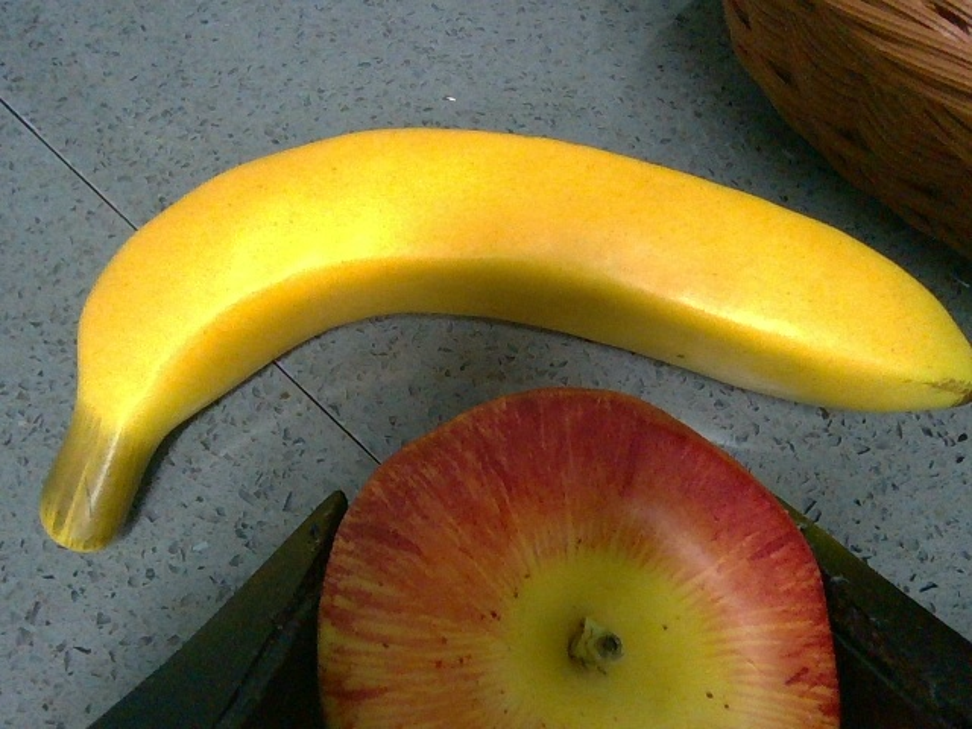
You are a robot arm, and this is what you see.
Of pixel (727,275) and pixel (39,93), pixel (727,275) is higher.
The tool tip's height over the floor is 3.5 centimeters.
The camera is 13.8 centimeters above the floor.
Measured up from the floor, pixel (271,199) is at 3.7 centimeters.
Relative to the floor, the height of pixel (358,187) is 3.8 centimeters.
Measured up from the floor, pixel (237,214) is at 3.6 centimeters.
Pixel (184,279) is 3.2 centimeters above the floor.
